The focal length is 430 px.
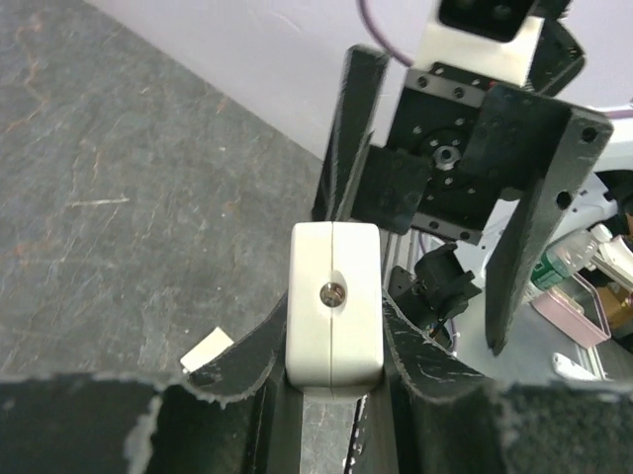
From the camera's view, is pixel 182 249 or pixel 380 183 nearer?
pixel 380 183

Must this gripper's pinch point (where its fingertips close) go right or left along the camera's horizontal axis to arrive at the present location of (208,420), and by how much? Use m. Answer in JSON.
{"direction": "left", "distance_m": 0.021}

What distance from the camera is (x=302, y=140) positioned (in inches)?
32.83

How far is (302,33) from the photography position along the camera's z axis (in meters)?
0.740

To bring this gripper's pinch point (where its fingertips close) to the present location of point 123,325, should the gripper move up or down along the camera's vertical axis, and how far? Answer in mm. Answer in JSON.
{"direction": "down", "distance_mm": 70}

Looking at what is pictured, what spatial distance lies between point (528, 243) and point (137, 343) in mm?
385

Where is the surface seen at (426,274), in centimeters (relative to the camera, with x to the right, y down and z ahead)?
(15.1, 5.1, 57.8)

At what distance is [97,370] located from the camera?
0.404 m

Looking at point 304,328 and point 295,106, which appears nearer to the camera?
point 304,328

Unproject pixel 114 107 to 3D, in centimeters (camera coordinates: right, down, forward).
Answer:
(-28.9, -18.7, 62.9)

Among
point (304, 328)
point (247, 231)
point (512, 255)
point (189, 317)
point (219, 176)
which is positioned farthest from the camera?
point (219, 176)

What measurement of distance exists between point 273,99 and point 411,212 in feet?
2.079

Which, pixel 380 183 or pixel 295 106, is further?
pixel 295 106

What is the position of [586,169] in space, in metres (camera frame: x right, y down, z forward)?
(0.129, -0.033, 0.196)

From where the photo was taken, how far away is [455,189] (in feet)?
0.819

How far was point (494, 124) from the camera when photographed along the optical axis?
214 mm

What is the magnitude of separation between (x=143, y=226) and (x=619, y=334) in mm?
3381

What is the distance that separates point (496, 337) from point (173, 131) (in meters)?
0.593

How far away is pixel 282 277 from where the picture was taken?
594 mm

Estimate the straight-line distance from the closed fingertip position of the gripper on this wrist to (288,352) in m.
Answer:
0.060

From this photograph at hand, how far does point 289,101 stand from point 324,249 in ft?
2.503

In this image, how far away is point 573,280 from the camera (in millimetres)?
993

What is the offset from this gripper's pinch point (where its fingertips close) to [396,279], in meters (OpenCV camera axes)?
(0.123, 0.051, 0.542)

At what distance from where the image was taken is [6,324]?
390mm

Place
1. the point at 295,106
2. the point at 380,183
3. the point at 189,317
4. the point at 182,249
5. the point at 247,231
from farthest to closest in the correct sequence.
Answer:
the point at 295,106, the point at 247,231, the point at 182,249, the point at 189,317, the point at 380,183

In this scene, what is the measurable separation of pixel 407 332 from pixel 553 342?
0.916m

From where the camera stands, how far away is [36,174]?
49.7 cm
